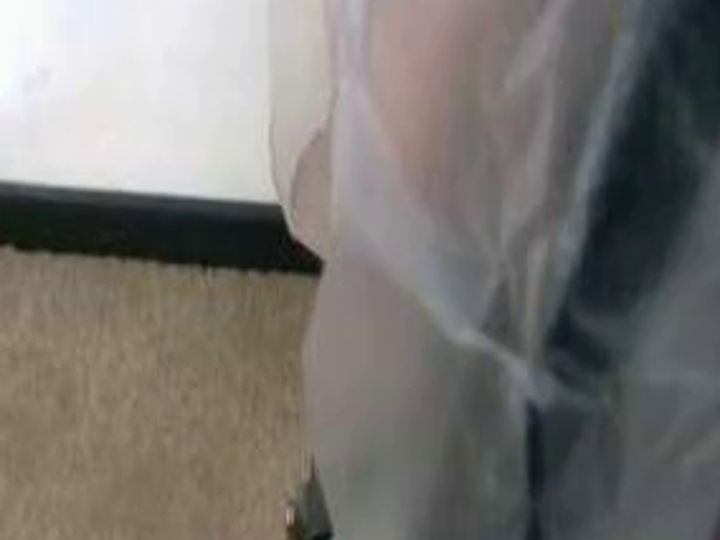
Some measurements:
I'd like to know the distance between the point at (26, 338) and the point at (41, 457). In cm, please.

I'd say 8.8 cm.

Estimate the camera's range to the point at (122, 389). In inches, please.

Somewhere near 22.7 in.

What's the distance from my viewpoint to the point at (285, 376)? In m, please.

Somewhere near 0.581 m.

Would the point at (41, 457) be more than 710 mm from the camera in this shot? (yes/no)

no

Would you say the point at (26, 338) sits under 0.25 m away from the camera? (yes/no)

no

